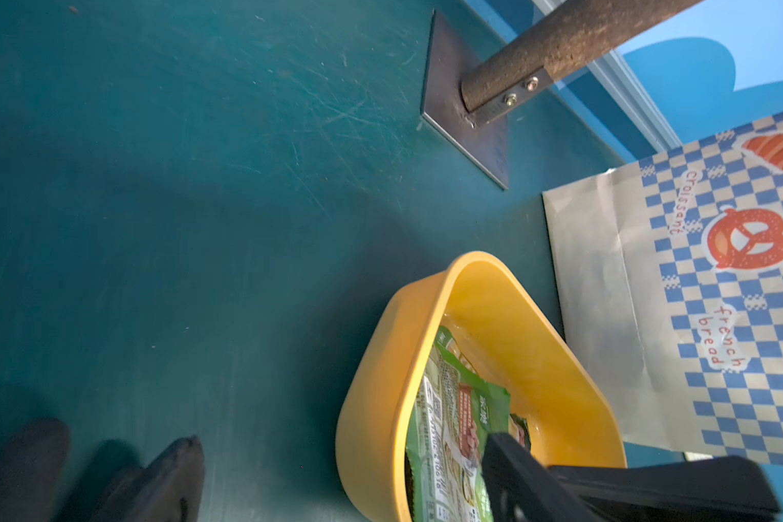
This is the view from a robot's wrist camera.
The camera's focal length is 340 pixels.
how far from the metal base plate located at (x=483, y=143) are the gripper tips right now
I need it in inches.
12.9 inches

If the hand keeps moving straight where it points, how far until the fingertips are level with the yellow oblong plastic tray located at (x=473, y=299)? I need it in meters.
0.145 meters

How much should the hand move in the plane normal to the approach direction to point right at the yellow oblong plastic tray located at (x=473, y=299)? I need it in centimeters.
right by 9.3 centimeters; down by 6.2 centimeters

